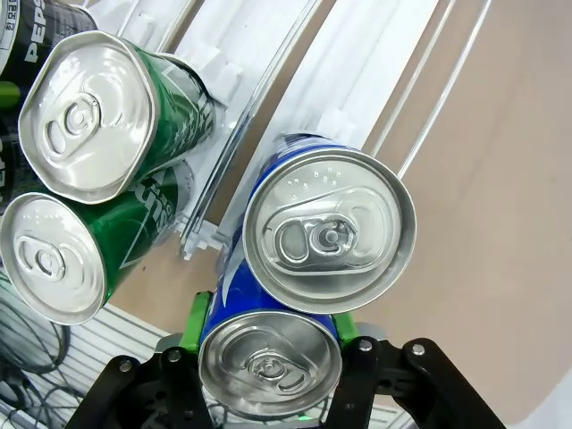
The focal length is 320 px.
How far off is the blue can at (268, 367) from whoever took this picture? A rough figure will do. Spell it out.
eleven centimetres
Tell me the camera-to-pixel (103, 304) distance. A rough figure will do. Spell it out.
ten centimetres
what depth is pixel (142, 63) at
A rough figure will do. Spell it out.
eight centimetres
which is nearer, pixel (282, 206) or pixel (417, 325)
pixel (282, 206)
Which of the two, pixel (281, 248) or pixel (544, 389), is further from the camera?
pixel (544, 389)
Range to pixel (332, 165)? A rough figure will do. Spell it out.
nine centimetres
